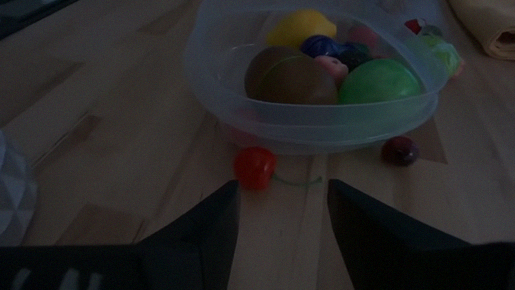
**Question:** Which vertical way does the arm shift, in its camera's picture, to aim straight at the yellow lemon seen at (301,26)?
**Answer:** Up.

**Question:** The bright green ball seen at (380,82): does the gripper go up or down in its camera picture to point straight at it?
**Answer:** Up.

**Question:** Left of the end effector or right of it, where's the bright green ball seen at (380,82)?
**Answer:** Right.

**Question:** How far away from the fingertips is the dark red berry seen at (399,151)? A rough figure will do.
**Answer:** 10 cm.

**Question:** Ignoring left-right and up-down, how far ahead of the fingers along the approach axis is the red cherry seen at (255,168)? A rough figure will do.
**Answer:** 4 cm.

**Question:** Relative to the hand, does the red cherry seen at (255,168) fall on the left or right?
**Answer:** Left.

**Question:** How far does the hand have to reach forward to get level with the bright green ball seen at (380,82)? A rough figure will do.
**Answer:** 7 cm.

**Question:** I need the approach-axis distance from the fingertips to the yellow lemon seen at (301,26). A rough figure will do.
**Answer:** 16 cm.

